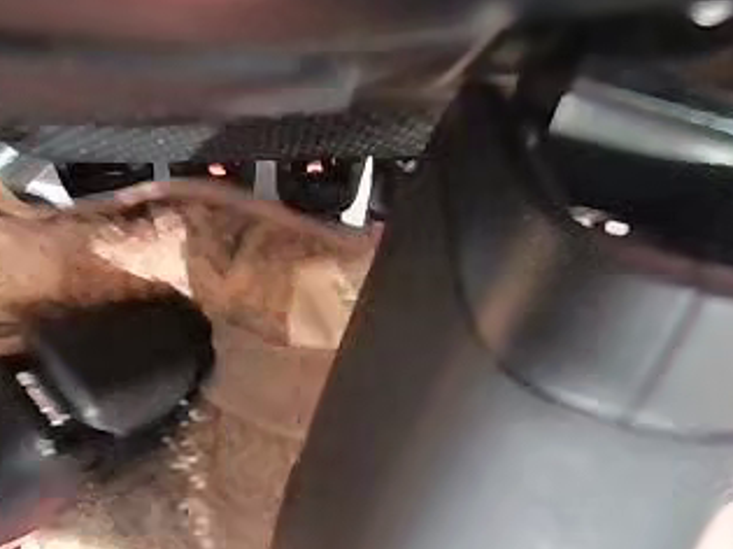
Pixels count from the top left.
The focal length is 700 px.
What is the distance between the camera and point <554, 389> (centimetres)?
Roughly 5.9cm
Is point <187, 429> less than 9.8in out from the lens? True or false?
True
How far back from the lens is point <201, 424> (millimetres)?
Roughly 110mm
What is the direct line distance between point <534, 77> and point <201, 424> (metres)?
Roughly 0.075m
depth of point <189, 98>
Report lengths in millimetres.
Roughly 65mm
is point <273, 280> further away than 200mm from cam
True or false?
False
